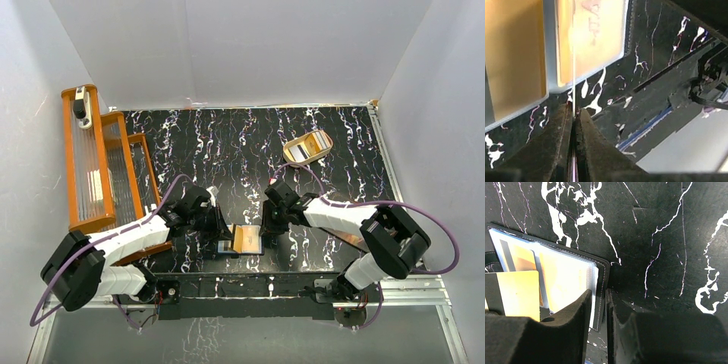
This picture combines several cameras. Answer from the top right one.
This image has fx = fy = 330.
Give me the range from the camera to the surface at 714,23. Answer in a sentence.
Measured from the camera, the surface at 714,23 is 18.8 centimeters away.
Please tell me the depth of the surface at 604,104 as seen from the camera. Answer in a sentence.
The camera sees the surface at 604,104 at a depth of 28.0 centimeters.
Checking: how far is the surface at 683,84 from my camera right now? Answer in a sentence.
Measured from the camera, the surface at 683,84 is 39.3 centimeters away.
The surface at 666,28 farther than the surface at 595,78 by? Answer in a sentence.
The range offset of the surface at 666,28 beyond the surface at 595,78 is 4.2 centimeters.
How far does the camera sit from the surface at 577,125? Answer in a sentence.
Looking through the camera, the surface at 577,125 is about 11.9 centimeters away.
